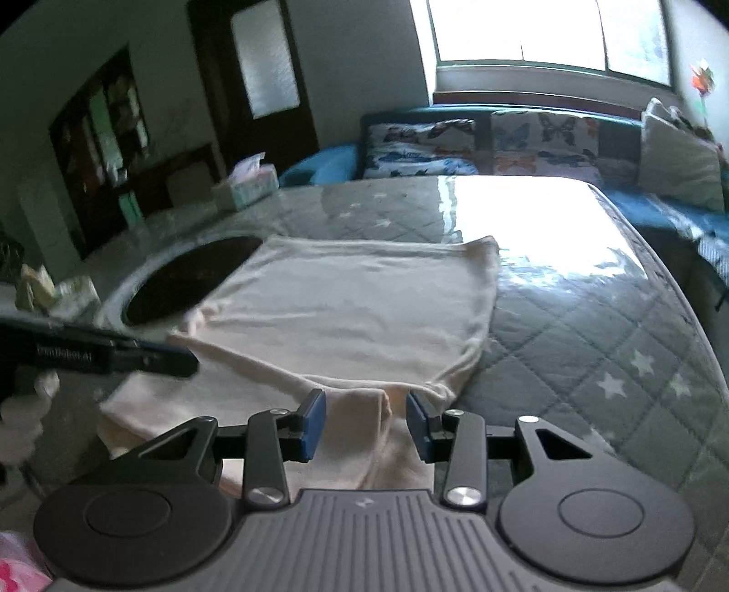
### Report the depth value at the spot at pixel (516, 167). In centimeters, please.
about 150.8 centimeters

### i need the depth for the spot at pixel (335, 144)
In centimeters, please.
about 201.2 centimeters

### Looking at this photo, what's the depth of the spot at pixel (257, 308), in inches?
about 12.2 inches

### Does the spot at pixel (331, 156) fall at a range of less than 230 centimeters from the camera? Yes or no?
yes

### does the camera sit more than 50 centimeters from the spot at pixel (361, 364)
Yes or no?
no

